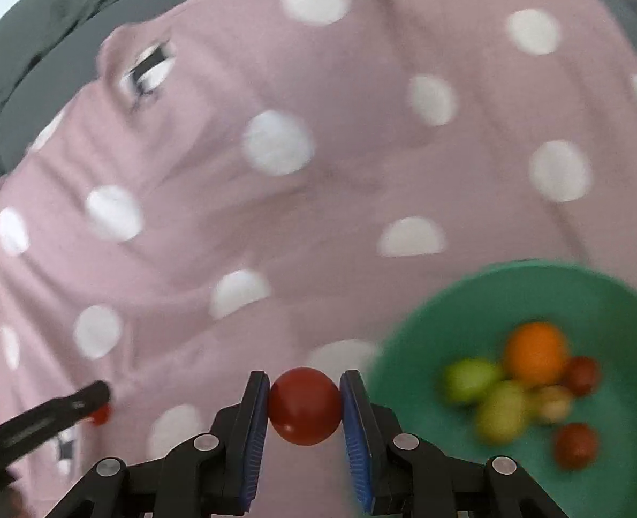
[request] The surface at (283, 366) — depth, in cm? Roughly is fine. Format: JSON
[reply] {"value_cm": 26}
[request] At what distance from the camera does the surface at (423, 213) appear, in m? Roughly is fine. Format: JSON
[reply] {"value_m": 0.36}
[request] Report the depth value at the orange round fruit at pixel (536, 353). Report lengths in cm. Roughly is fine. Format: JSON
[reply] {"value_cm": 17}
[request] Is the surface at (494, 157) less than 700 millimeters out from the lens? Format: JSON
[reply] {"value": true}
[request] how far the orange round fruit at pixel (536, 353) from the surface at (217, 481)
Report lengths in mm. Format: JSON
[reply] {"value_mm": 199}
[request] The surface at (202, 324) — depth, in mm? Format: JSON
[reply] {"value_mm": 361}
